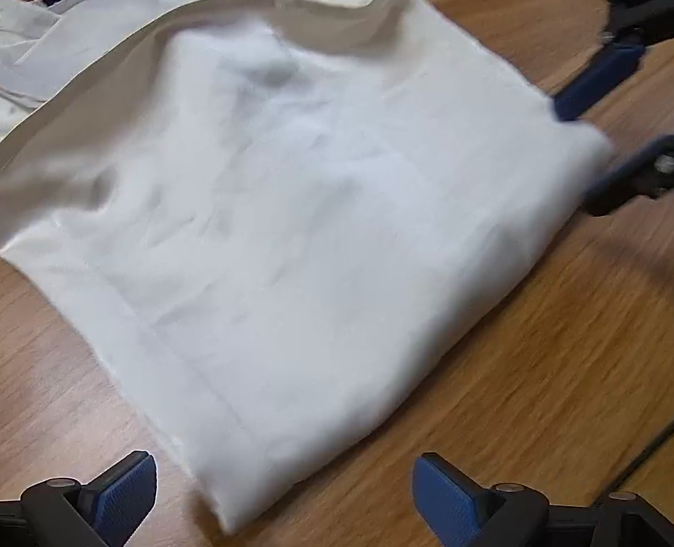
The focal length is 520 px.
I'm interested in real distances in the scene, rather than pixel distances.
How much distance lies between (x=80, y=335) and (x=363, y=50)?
21.5cm

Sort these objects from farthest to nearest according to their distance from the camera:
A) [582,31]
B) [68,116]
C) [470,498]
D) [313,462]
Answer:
[582,31], [68,116], [313,462], [470,498]

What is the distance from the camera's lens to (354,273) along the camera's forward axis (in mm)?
201

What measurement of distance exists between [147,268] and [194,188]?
43 millimetres

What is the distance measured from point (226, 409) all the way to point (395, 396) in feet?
0.197

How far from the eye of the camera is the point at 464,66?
27.2cm

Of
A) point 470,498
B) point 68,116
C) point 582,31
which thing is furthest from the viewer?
point 582,31

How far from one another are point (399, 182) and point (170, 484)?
0.156 m

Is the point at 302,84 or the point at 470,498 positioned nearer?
the point at 470,498

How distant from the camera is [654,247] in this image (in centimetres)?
21.9

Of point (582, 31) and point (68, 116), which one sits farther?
point (582, 31)

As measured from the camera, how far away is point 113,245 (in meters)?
0.210

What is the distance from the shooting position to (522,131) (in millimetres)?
244

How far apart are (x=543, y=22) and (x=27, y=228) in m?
0.348

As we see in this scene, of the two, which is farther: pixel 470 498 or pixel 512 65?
pixel 512 65

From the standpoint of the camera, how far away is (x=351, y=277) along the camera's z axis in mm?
200

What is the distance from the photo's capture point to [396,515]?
162mm

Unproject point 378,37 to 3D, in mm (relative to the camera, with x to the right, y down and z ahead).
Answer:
(26, -140, 283)

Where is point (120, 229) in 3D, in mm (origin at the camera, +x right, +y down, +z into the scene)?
(-95, -21, 214)

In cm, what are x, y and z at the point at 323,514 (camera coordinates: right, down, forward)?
(-0.4, 8.2, 16.2)

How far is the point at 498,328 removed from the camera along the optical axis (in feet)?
0.651

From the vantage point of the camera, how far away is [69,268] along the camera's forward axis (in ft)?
0.674

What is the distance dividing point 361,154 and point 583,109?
12.0cm
